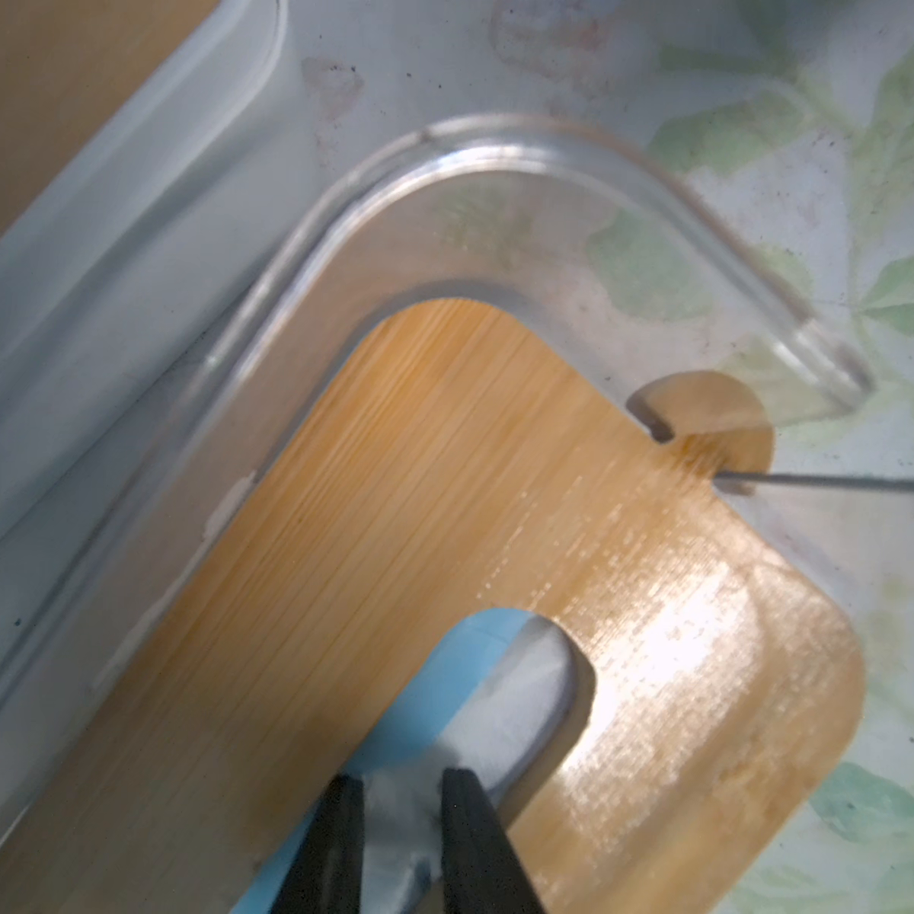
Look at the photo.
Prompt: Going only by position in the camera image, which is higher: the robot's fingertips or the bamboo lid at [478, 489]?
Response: the bamboo lid at [478, 489]

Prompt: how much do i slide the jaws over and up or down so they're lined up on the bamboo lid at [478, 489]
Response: 13 mm right, 46 mm up

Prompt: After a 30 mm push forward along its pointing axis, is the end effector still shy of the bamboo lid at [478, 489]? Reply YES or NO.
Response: NO

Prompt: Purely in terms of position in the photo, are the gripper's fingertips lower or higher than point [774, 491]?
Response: lower

